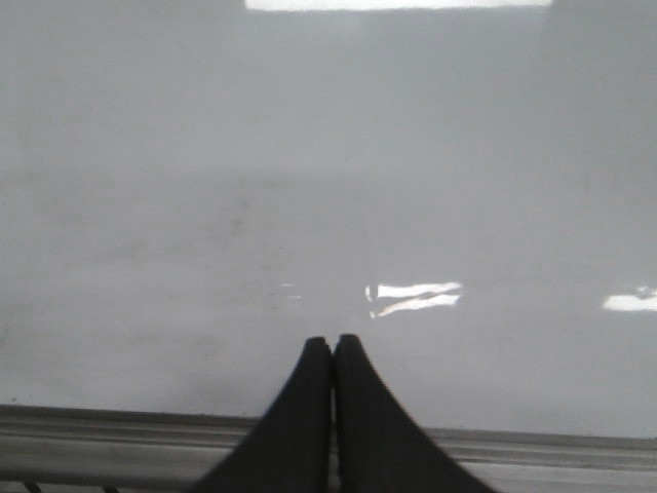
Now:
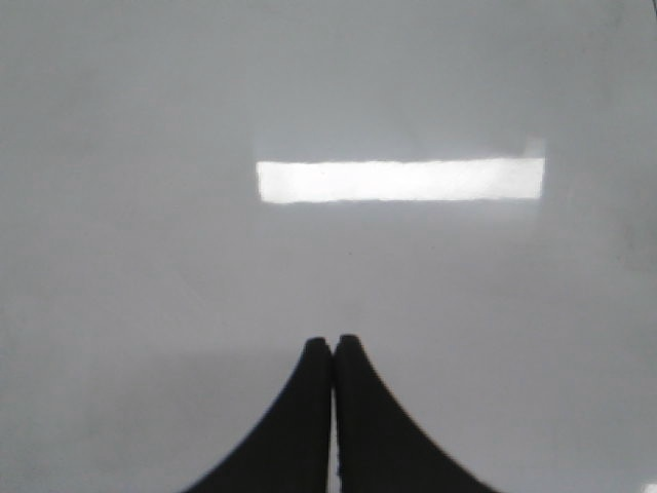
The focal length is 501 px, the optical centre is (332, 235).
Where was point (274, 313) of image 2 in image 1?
[244, 40]
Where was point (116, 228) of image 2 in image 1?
out of view
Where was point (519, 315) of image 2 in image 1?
[560, 41]
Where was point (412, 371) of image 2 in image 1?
[418, 111]
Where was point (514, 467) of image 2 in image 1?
[531, 218]
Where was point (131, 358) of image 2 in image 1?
[67, 96]
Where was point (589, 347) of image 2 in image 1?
[641, 80]
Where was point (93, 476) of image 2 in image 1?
[40, 229]
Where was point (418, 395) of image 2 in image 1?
[424, 140]
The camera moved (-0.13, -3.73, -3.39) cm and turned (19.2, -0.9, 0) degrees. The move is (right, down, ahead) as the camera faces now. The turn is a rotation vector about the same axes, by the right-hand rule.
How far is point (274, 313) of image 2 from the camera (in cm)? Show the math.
Match in image 1: (244, 40)
Lens distortion: small
Corrected for the turn = (244, 40) rotated by (-19.2, 0.9, 0) degrees = (258, 217)
Shift in y = 217 - 313 = -96 px
Pixels from centre = 217 - 235 = -18 px
Depth = (focal length * move down - pixels from centre * move ahead) / shift = (501 * (-3.73) - (-18) * (-3.39)) / (-96) = (-1868.73 - 61.02) / (-96) = -1929.75 / (-96) = 20.1 cm
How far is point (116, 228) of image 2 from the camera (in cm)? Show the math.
Match in image 1: out of view, so can't triangulate
Depth ~ 21.9 cm
